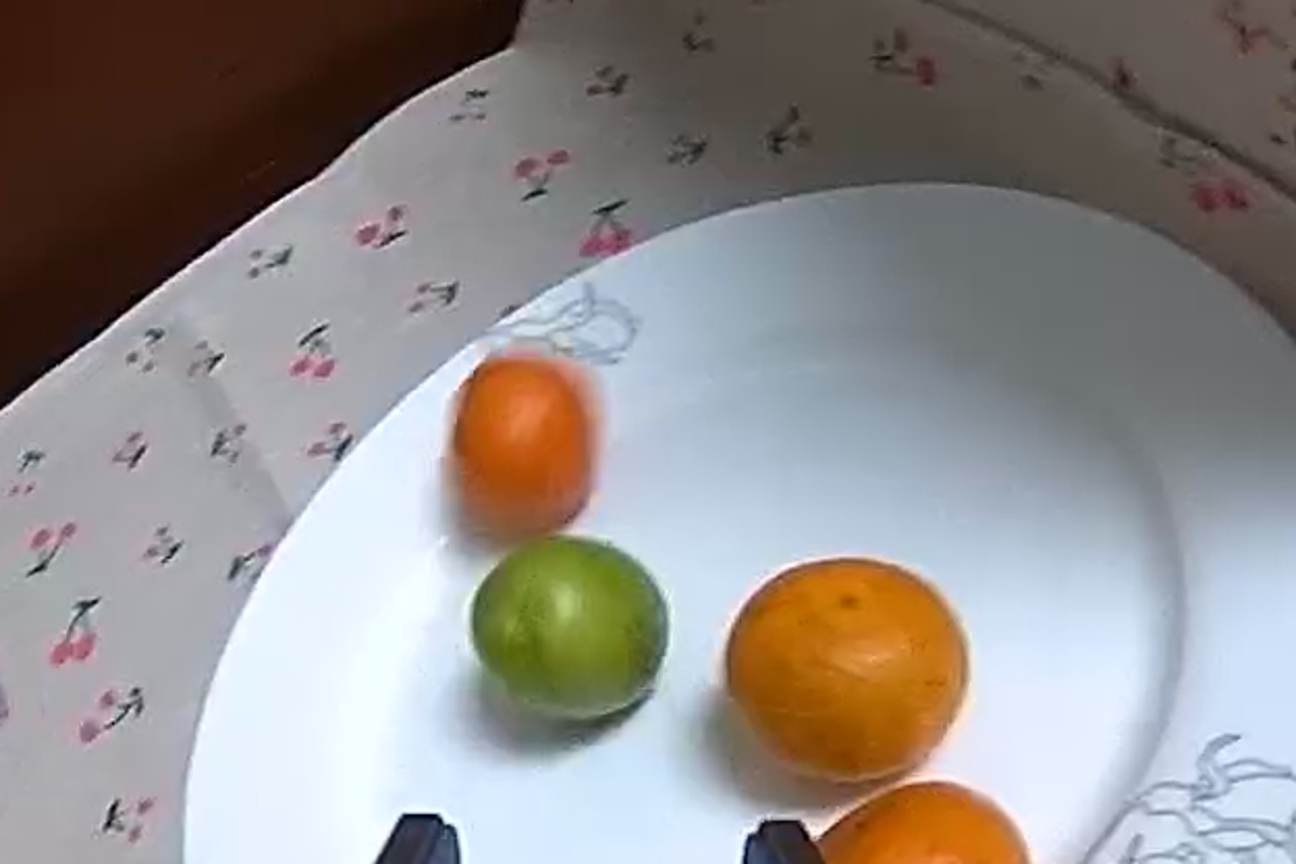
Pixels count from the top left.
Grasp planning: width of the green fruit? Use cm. 3.2 centimetres.
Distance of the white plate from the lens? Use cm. 26.2 centimetres.
